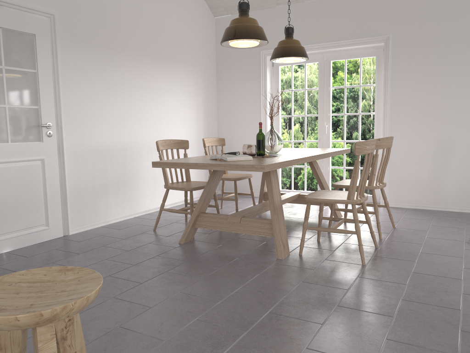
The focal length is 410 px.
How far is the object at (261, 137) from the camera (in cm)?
369.1
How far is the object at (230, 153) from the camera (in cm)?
329.9
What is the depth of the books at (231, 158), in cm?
330.0
